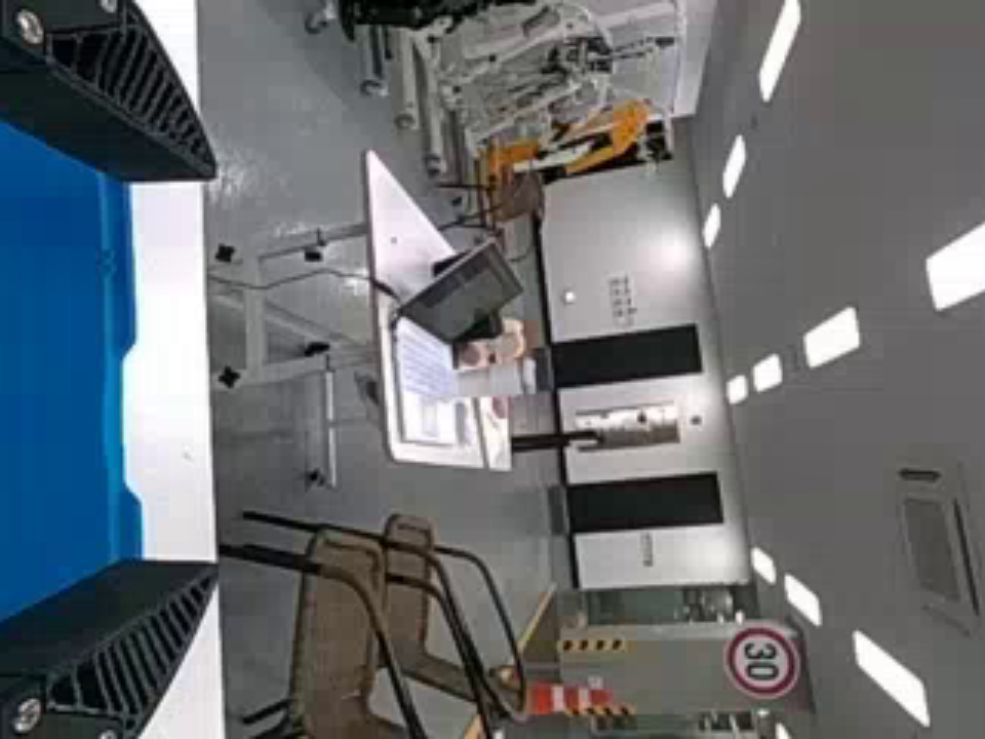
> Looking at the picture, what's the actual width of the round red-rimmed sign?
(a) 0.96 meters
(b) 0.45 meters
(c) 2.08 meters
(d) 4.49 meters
(b)
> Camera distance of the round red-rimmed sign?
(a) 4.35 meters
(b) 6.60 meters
(a)
